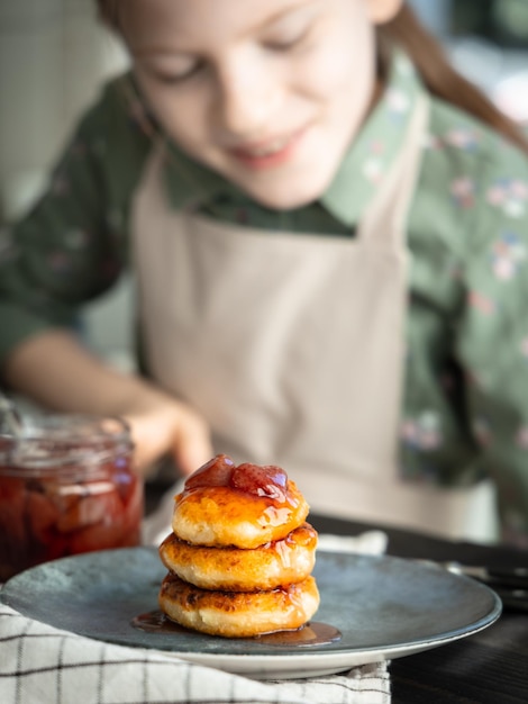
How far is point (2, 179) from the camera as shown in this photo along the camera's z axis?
3.72 m

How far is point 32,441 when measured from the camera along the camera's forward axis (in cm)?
77

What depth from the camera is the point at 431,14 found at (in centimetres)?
394

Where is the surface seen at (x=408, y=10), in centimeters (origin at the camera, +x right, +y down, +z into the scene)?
(18, -44, 135)

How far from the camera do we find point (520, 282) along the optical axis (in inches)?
45.6

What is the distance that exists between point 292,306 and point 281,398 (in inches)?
4.6

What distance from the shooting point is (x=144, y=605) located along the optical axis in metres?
0.62

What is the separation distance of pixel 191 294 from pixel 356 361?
252mm

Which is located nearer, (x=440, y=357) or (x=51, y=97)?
(x=440, y=357)

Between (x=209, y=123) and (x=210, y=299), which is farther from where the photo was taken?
(x=210, y=299)

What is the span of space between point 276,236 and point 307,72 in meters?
0.26

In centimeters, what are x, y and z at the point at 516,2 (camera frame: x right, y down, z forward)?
(90, -124, 377)

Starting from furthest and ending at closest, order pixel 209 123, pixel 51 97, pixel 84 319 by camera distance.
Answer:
1. pixel 51 97
2. pixel 84 319
3. pixel 209 123

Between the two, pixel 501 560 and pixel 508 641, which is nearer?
pixel 508 641

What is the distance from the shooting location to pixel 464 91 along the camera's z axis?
1.35 meters

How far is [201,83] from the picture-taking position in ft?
3.44

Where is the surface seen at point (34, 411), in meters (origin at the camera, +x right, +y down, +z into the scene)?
(-0.32, 0.08, 1.48)

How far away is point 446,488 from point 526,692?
712mm

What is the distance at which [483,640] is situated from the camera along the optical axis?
0.64m

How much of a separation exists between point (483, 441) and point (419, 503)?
13 cm

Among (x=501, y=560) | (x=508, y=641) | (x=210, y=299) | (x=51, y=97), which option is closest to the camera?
(x=508, y=641)

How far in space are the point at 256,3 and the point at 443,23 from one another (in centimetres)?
324

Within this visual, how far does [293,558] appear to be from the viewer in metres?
0.57
